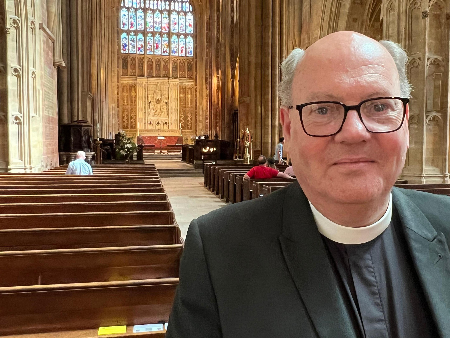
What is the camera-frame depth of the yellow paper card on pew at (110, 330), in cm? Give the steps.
Opposite edges: (97, 331), (126, 328)
Actual size parallel to the image plane: about 15.1 cm
Size in pixels = sqrt((126 - 97)^2 + (331 - 328)^2) = 29 px
Focal length: about 430 px
Distance = focal length * actual size / size in pixels = 430 * 15.1 / 29 = 223.9 cm
